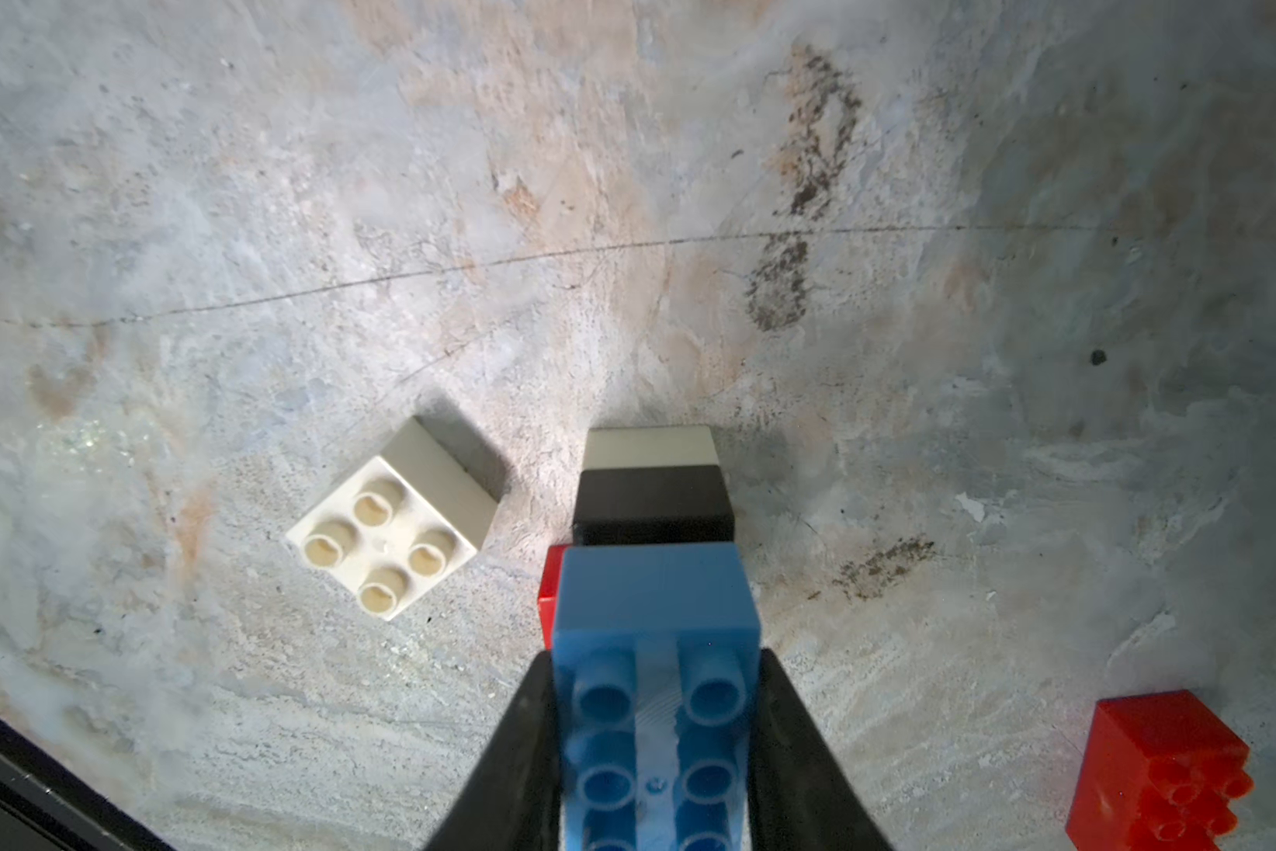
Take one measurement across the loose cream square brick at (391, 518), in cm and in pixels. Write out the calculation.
Physical size: about 3.0 cm
Opposite edges: (349, 474), (445, 576)
Size in the image = sqrt((445 - 349)^2 + (576 - 474)^2) = 140 px
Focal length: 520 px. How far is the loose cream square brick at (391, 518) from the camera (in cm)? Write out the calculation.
Distance from the camera = focal length * physical size / size in the image = 520 * 3.0 / 140 = 11.1 cm
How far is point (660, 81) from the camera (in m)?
0.110
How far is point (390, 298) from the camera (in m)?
0.122
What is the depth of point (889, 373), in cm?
13.6
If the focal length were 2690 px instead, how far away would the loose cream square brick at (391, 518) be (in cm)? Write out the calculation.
Distance from the camera = focal length * physical size / size in the image = 2690 * 3.0 / 140 = 57.6 cm
